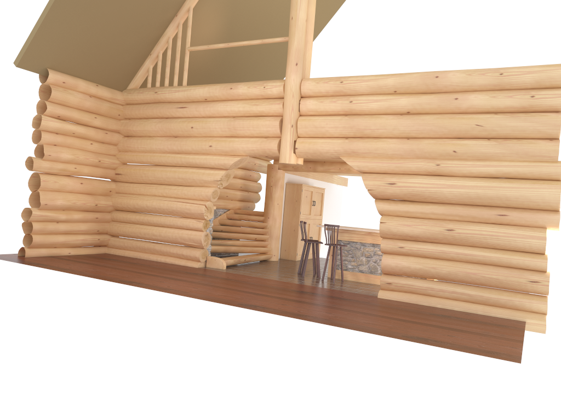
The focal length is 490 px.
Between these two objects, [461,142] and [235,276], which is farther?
[235,276]

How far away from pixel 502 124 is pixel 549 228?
199 centimetres

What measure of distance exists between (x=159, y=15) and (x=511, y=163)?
8.93 m

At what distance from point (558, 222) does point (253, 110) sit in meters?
6.63

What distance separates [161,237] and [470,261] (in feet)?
24.0

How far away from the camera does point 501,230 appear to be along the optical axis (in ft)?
28.3

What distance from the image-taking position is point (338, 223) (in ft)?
64.9

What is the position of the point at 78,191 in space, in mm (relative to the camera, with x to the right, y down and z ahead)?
(-5105, -463, 12252)

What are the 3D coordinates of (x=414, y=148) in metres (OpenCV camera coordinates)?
(2.60, -1.19, 9.40)

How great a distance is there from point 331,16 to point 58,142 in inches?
403

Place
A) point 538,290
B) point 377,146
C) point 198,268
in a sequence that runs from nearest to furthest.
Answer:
1. point 538,290
2. point 377,146
3. point 198,268

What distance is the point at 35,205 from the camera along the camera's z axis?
11.6 meters

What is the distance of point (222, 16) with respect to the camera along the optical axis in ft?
44.5

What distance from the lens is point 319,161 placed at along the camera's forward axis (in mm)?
14050

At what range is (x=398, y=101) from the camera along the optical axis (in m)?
9.67

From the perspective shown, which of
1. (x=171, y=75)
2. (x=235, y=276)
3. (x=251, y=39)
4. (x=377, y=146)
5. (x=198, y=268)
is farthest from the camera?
(x=251, y=39)

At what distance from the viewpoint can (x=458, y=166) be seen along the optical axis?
29.7 feet

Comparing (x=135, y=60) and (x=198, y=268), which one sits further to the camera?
(x=135, y=60)

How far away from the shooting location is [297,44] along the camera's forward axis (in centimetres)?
1063

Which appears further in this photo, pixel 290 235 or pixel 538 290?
pixel 290 235

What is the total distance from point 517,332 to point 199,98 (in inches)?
340

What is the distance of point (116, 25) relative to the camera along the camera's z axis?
1157cm

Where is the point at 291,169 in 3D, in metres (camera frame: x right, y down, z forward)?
(0.32, -1.20, 14.48)
